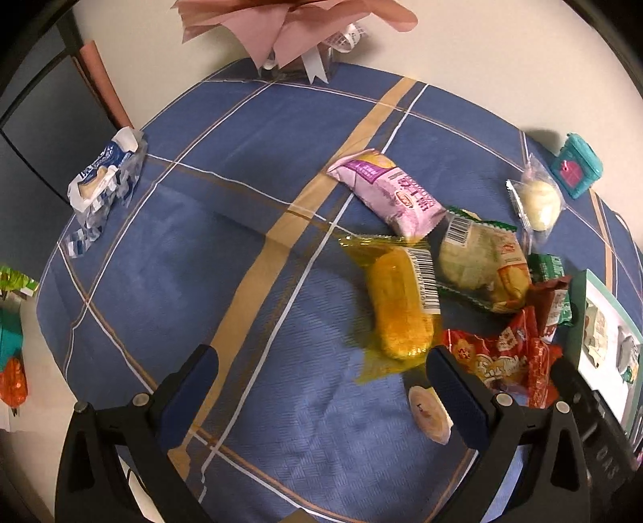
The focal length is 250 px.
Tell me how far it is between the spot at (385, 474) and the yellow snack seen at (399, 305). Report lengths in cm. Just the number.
13.5
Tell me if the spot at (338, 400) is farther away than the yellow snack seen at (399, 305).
yes
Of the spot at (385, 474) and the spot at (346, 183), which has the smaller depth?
spot at (385, 474)
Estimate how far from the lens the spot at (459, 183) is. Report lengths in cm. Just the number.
22.7
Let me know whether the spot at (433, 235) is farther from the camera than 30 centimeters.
no
